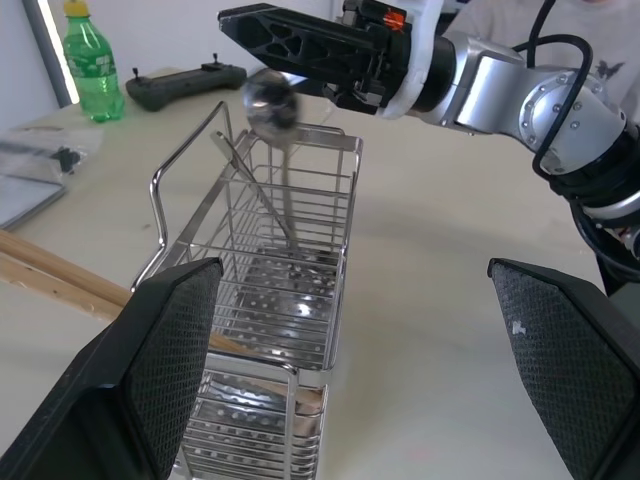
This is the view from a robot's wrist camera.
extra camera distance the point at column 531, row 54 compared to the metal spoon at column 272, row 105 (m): 0.04
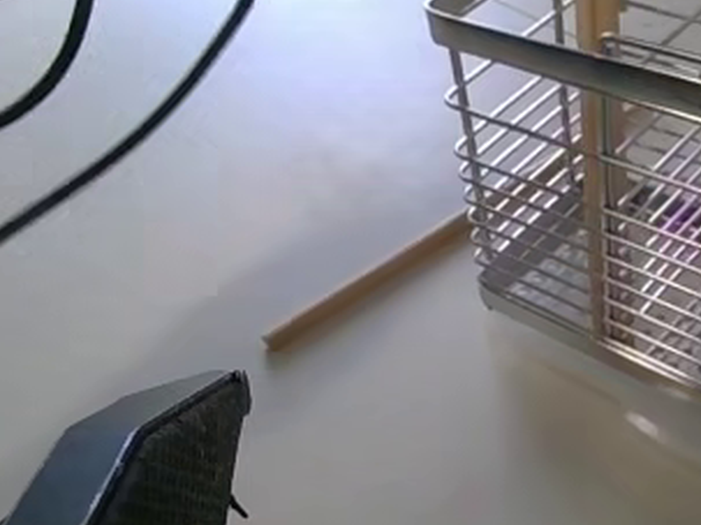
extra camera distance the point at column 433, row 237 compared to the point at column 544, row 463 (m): 0.10
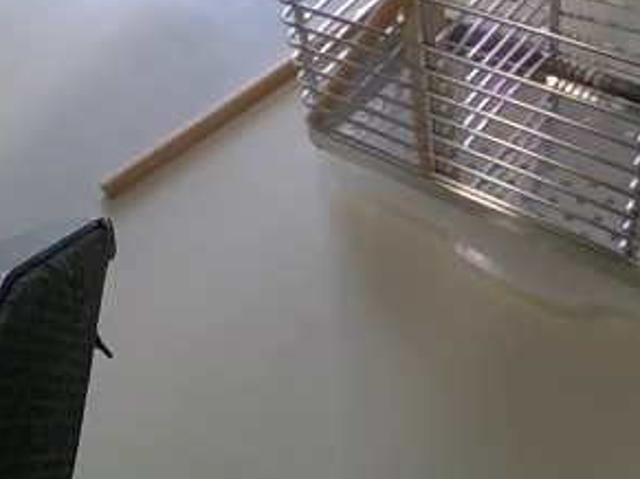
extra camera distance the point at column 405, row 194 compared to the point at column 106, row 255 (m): 0.25
